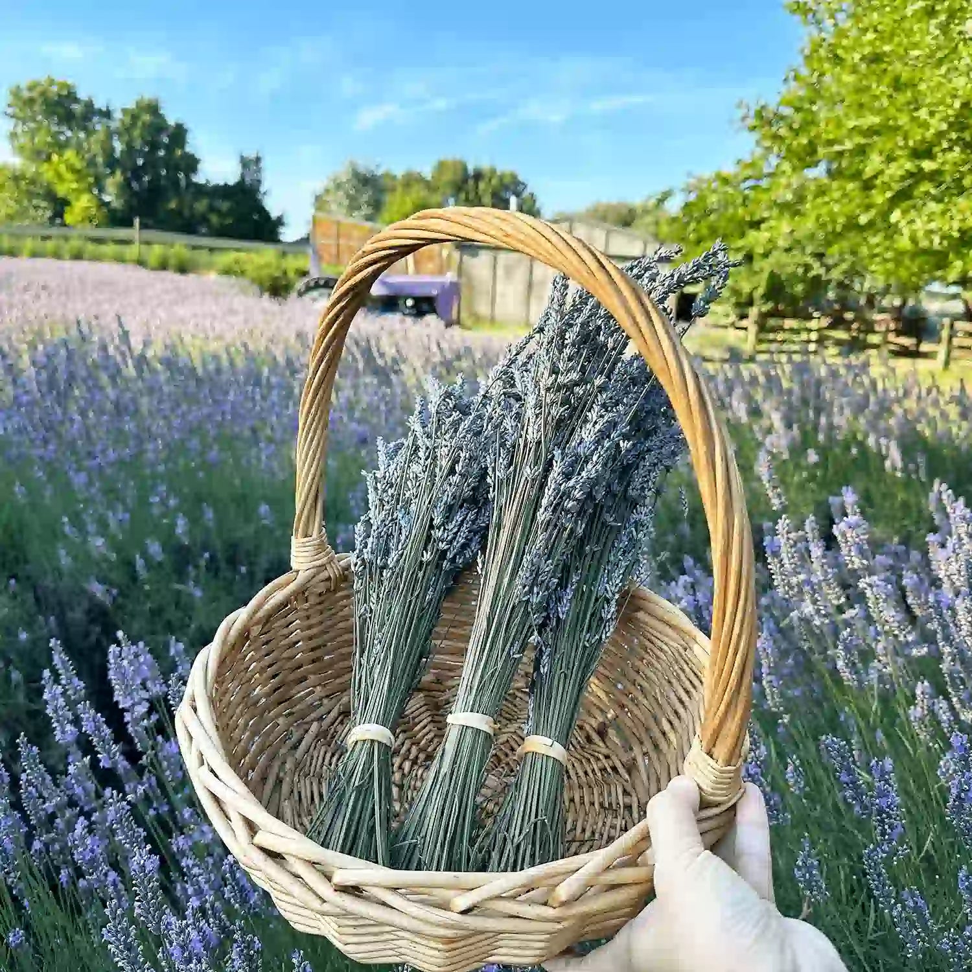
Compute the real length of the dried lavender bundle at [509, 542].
39.0 centimetres
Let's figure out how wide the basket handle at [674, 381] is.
32.3 centimetres
